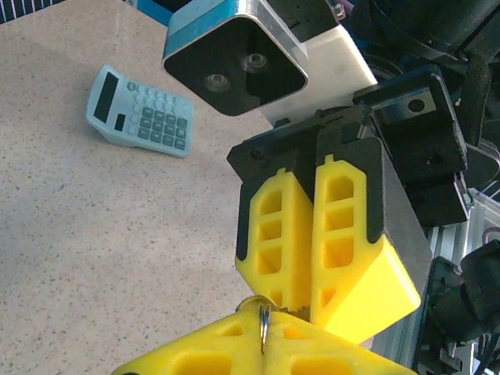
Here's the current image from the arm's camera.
- With the camera at the origin and axes x right, y down, z forward, what are the coordinates of the grey calculator in m?
= (-0.164, -0.112, 0.553)
